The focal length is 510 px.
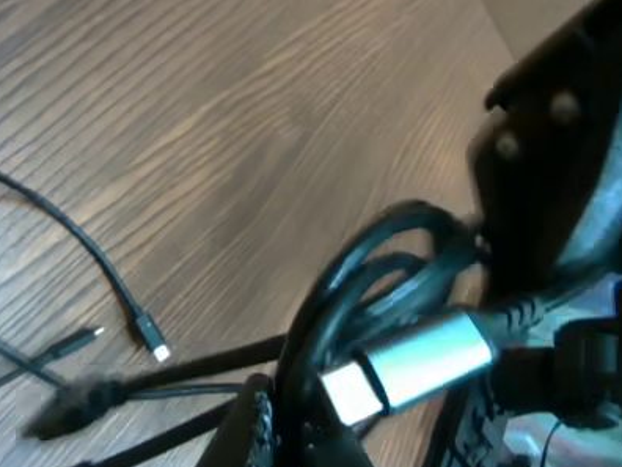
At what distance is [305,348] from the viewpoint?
0.094 meters

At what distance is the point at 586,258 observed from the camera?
0.371 ft

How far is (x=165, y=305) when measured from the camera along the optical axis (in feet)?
1.093

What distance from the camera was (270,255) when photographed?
0.404 meters

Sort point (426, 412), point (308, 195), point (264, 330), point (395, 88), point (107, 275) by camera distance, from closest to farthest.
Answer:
1. point (107, 275)
2. point (264, 330)
3. point (308, 195)
4. point (426, 412)
5. point (395, 88)

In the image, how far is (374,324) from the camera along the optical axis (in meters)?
0.111

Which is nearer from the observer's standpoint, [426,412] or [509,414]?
[426,412]

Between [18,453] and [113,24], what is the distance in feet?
0.907

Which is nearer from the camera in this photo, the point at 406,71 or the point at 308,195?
the point at 308,195

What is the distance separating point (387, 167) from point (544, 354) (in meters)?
0.234

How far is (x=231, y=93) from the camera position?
412 millimetres

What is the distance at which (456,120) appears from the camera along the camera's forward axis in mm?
666

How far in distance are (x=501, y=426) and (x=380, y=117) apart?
33.9 centimetres

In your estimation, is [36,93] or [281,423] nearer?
[281,423]

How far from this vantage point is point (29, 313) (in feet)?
0.907

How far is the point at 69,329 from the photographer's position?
28.9cm

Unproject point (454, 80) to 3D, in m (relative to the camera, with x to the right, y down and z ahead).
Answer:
(0.192, -0.205, 0.686)

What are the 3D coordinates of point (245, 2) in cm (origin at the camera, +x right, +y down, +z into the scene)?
(-5.8, -20.5, 44.6)

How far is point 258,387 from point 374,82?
0.513m

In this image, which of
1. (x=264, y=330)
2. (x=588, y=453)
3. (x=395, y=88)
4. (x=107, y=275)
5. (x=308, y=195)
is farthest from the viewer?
(x=588, y=453)

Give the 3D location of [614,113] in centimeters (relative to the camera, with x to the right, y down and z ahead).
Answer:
(6.9, -2.7, 11.6)

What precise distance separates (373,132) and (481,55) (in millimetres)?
340

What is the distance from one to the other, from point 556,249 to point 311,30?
43.9 cm
